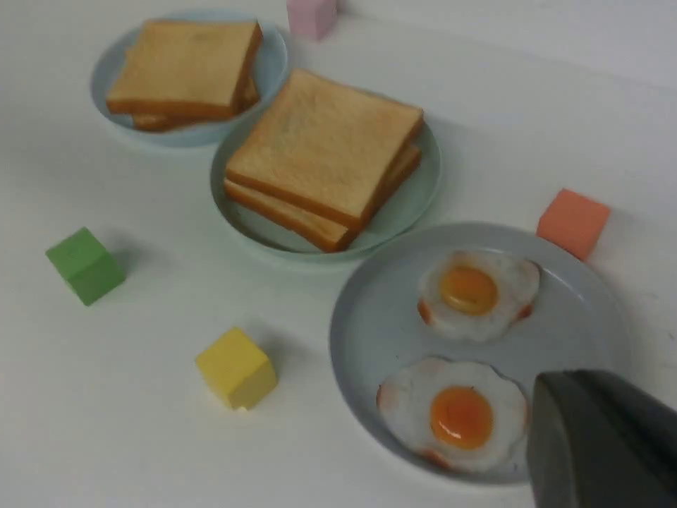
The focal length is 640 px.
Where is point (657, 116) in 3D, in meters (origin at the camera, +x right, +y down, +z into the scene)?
(0.272, -0.117, 0.559)

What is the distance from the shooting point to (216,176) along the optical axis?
0.53 m

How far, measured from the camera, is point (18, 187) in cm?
55.2

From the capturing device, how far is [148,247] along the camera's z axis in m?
0.50

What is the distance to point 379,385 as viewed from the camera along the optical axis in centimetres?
41.7

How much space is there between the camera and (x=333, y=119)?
514 mm

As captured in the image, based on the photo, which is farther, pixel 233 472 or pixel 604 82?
pixel 604 82

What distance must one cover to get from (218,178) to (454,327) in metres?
0.23

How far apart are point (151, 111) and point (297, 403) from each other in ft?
1.01

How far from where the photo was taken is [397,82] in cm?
61.0

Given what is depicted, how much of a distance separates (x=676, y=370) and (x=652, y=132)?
22.4cm

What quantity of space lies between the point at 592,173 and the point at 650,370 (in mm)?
177

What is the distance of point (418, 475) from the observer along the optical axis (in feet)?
1.25

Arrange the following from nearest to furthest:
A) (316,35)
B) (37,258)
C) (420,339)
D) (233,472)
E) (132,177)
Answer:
(233,472)
(420,339)
(37,258)
(132,177)
(316,35)

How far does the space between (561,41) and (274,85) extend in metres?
0.27

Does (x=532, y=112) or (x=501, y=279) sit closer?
(x=501, y=279)

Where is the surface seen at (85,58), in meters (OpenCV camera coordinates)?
(-0.261, -0.202, 0.661)

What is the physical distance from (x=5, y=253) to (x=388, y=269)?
0.30 metres

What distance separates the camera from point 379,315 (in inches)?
17.67

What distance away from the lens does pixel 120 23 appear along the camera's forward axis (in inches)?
27.44

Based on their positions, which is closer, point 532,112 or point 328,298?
point 328,298

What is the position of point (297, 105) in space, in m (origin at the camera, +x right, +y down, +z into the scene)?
(-0.033, -0.121, 0.523)

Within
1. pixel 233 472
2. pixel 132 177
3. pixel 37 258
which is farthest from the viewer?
pixel 132 177
